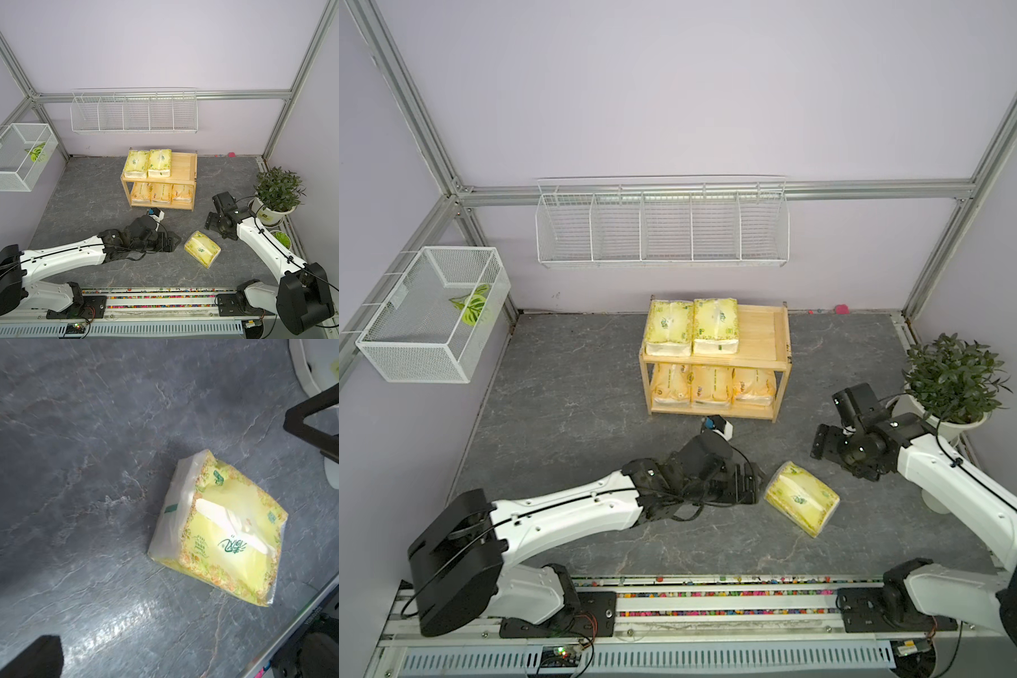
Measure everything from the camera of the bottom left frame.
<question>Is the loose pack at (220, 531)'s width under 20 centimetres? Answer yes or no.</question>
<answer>Yes</answer>
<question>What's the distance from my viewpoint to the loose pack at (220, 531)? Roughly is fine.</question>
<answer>21 centimetres</answer>
